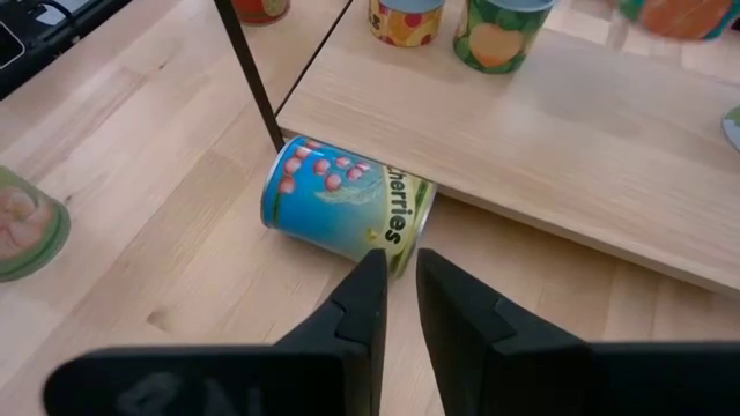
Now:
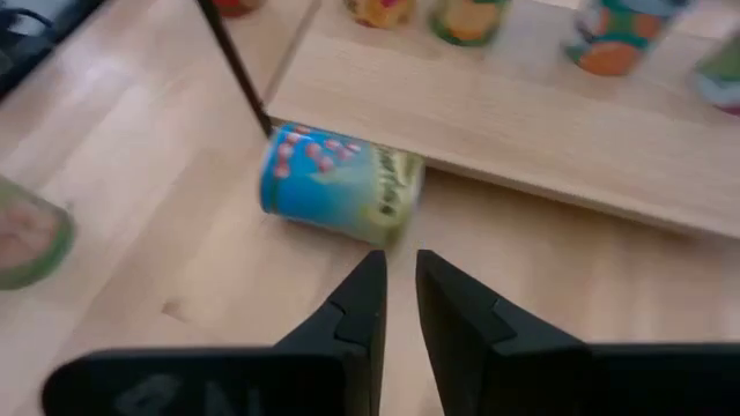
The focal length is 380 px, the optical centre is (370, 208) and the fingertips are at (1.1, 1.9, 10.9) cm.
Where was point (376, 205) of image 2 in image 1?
[381, 230]
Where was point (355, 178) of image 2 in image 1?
[362, 199]
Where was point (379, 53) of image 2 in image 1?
[399, 72]
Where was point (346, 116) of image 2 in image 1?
[359, 133]
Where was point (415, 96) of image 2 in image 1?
[432, 119]
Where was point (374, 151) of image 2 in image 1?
[384, 173]
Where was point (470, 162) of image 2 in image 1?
[483, 192]
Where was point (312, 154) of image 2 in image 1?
[320, 170]
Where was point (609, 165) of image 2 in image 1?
[629, 209]
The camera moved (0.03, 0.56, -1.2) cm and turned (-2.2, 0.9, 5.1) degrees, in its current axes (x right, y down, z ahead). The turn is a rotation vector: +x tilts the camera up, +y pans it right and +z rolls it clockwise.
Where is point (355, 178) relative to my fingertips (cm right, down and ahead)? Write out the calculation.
In image 1: (362, 199)
Lens distortion: small
Corrected for the turn = (362, 199) rotated by (2.2, -0.9, -5.1) degrees = (355, 185)
Parallax in y = 185 - 178 = 7 px, too small to triangulate
Depth ≈ 23.5 cm
Right of the camera = (x - centre x) × depth / focal length = (355 - 370) × 23.5 / 380 = -0.9 cm
Down from the camera = (y - centre y) × depth / focal length = (178 - 208) × 23.5 / 380 = -1.9 cm
From the fingertips = (right, down, depth) - fingertips = (-0.9, -1.9, 23.5) - (1.1, 1.9, 10.9) = (-2.0, -3.8, 12.6) cm
Between the fingers? no
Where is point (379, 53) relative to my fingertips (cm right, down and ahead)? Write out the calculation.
In image 1: (399, 72)
Lens distortion: small
Corrected for the turn = (399, 72) rotated by (2.2, -0.9, -5.1) degrees = (380, 54)
Parallax in x = 380 - 379 = 1 px, too small to triangulate
Depth ≈ 30.9 cm
Right of the camera = (x - centre x) × depth / focal length = (379 - 370) × 30.9 / 380 = 0.7 cm
Down from the camera = (y - centre y) × depth / focal length = (53 - 208) × 30.9 / 380 = -12.6 cm
From the fingertips = (right, down, depth) - fingertips = (0.7, -12.6, 30.9) - (1.1, 1.9, 10.9) = (-0.4, -14.5, 20.0) cm
Between the fingers? no
